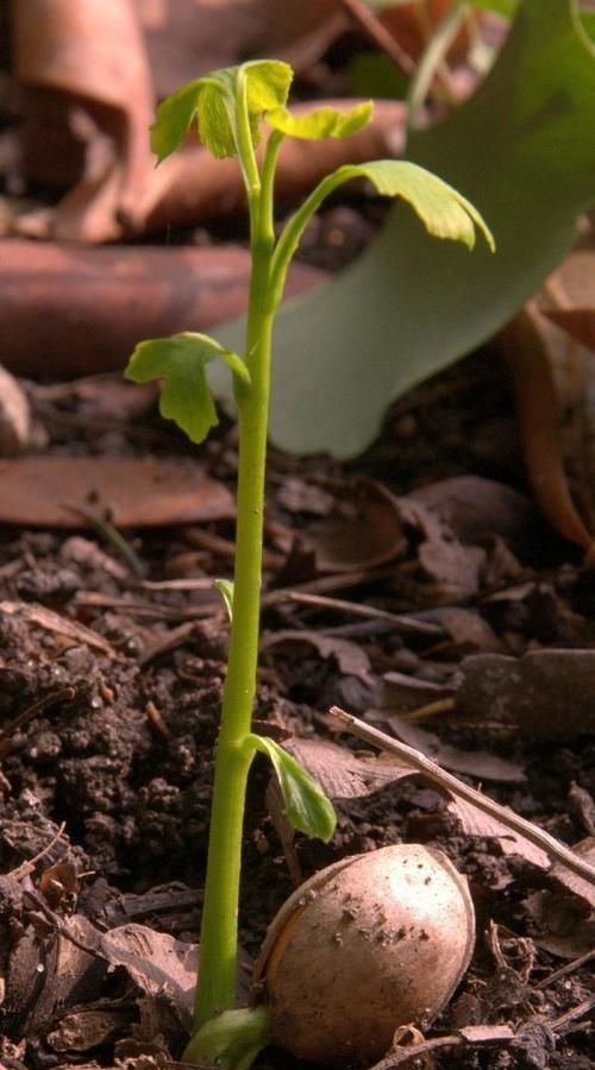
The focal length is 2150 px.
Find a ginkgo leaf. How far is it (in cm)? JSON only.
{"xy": [424, 197], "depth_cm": 17.4}
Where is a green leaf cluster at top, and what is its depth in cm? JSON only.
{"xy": [221, 107], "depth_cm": 18.2}
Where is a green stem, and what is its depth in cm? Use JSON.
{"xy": [242, 655], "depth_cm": 18.4}
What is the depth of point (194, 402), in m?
0.183
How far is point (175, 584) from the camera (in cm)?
26.7
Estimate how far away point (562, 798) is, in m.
0.228
